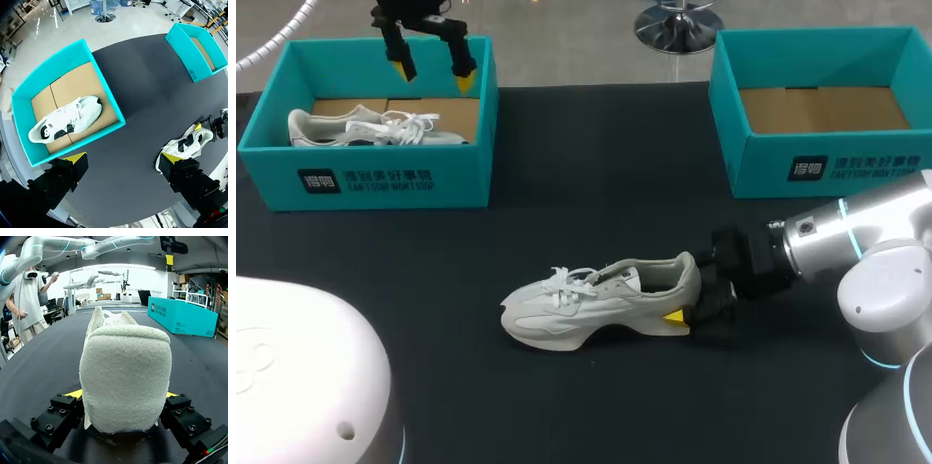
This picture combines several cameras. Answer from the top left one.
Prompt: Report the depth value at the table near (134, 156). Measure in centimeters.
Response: 37.3 cm

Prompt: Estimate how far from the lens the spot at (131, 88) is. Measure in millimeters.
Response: 381 mm

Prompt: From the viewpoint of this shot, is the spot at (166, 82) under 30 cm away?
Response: No

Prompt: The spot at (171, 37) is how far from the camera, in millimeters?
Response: 341 mm

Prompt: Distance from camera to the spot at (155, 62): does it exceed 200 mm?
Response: Yes

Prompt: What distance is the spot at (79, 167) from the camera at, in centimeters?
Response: 8.5 cm

